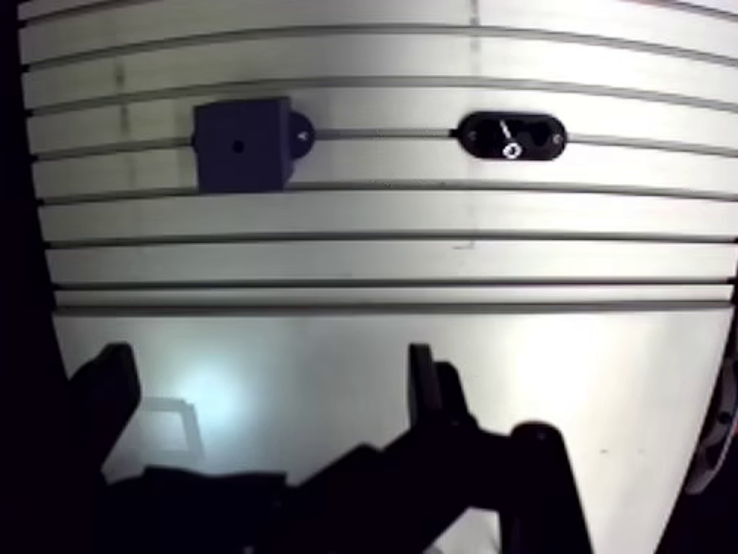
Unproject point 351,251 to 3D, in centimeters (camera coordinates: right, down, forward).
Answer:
(-1.7, -2.5, 56.1)

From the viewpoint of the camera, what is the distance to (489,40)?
0.487 metres

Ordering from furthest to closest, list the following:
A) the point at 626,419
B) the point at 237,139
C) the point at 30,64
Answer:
1. the point at 626,419
2. the point at 30,64
3. the point at 237,139

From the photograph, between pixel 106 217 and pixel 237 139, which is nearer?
pixel 237 139

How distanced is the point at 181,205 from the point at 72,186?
0.129m

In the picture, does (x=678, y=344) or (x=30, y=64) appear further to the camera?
(x=678, y=344)

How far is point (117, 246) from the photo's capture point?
562mm

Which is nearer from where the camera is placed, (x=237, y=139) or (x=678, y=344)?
(x=237, y=139)

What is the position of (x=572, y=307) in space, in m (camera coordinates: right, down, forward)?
(0.216, 0.031, 0.574)

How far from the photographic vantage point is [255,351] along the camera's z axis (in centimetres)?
58.8

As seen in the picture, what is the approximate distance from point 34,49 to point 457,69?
0.436 meters

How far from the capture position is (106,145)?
1.722 feet

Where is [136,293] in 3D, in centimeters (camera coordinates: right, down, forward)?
(-25.4, 1.7, 58.1)

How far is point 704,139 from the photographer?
510 mm

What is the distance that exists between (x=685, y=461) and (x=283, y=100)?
65.6 centimetres

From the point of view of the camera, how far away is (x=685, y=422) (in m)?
0.616

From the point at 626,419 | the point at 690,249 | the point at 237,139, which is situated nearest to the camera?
the point at 237,139

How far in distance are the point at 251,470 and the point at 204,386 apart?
12.5 cm

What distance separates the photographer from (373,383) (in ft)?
1.974

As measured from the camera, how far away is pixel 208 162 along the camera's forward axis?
1.512 ft

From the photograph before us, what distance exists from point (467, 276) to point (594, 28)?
28.3 cm

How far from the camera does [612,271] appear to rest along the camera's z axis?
22.21 inches

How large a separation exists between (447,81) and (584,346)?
12.39 inches
